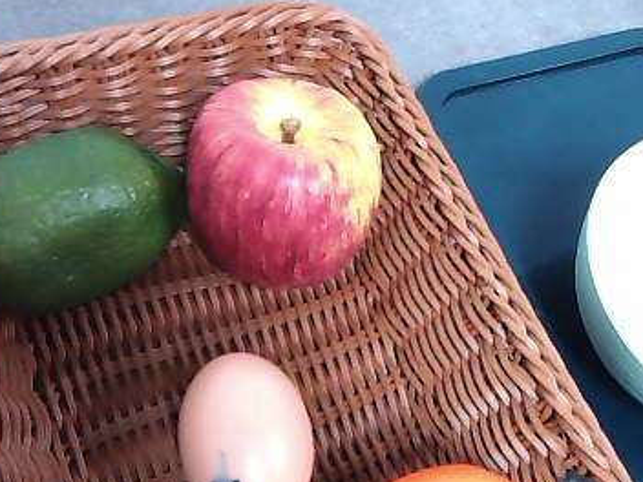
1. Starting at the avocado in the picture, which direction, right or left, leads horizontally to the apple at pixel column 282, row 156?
Right.
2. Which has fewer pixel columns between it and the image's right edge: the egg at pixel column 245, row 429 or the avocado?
The egg.
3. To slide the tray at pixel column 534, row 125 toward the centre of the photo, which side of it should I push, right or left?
Right.
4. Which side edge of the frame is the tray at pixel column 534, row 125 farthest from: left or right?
Left.
